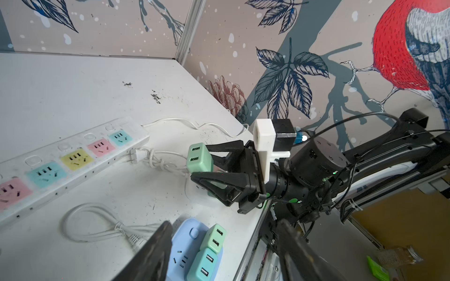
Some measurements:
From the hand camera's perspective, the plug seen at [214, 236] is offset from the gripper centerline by 181 millimeters down.
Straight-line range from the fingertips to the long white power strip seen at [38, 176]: 322 millimeters.
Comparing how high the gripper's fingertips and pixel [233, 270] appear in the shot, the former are higher.
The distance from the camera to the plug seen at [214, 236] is 275 millimeters.
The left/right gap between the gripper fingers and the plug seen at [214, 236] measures 14 millimeters to the left.
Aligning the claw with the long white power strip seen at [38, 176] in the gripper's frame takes 284 millimeters to the left and 72 millimeters down.
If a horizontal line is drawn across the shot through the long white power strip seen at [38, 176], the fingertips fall below it.
